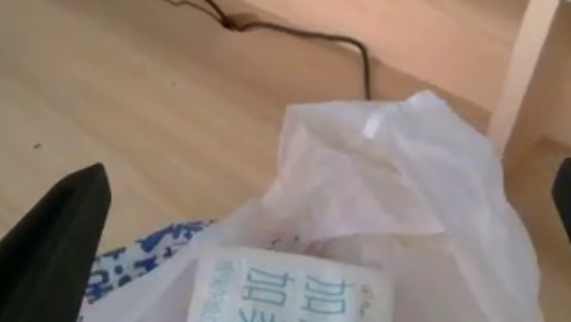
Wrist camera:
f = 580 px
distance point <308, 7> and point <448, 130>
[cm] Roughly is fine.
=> I get 38 cm.
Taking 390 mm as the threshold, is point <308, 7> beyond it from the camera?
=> yes
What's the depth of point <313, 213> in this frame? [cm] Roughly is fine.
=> Its depth is about 36 cm.
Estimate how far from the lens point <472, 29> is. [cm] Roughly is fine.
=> About 52 cm from the camera.
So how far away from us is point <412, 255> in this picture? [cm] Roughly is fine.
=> 33 cm from the camera.
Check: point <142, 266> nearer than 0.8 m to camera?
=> yes
